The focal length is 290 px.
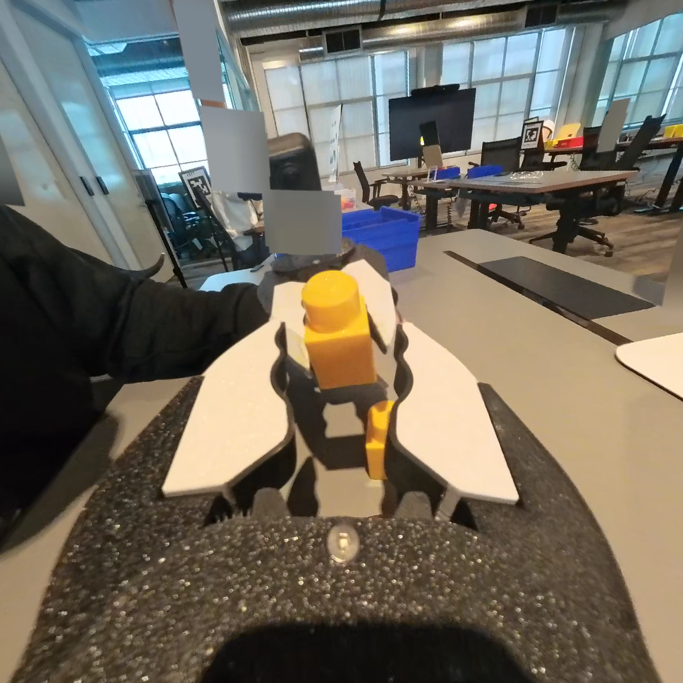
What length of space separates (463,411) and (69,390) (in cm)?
38.2

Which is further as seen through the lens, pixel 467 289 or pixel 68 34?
pixel 68 34

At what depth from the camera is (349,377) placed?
149mm

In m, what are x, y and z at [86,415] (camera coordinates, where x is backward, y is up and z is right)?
(-0.312, -0.081, -0.278)

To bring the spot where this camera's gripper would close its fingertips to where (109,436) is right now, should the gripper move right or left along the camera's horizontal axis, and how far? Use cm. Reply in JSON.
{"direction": "left", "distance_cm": 24.1}

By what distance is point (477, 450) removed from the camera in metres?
0.068

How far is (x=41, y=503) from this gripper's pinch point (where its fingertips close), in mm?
307

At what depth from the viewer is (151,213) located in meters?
1.540

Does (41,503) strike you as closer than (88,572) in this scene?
No

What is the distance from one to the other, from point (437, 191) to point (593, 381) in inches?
149.94

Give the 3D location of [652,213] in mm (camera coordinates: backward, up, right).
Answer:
(-3433, 1528, 3723)

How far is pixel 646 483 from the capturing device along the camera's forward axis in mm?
191

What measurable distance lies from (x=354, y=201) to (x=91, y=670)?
2.074 m

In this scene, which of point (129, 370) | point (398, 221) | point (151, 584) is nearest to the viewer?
point (151, 584)

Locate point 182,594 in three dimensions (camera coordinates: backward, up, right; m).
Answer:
(-0.043, -0.037, -0.024)

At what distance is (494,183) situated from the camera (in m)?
2.367

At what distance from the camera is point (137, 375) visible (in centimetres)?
36.7

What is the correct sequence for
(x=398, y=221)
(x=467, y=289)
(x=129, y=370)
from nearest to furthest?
(x=129, y=370)
(x=467, y=289)
(x=398, y=221)

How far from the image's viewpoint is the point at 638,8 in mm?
4764

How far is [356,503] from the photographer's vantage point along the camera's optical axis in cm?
20.5

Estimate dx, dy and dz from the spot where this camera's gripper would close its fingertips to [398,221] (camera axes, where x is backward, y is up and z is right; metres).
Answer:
(-0.398, 0.216, 0.109)

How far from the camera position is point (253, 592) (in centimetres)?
4.3

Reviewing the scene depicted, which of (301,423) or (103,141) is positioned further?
(103,141)

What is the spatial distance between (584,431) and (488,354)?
11.8 centimetres

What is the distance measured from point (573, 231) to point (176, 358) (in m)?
3.161

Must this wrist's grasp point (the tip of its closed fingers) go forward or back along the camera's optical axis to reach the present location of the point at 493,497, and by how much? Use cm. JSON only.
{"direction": "back", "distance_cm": 8.4}

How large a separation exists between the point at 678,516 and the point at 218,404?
10.60 inches
